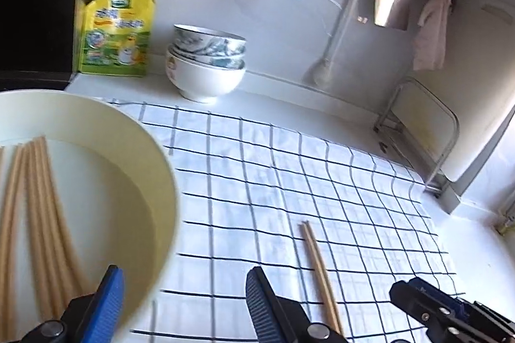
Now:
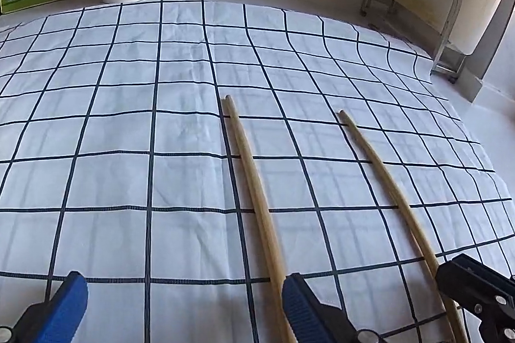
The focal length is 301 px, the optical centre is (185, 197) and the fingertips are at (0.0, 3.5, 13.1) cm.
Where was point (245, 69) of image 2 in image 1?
[302, 198]
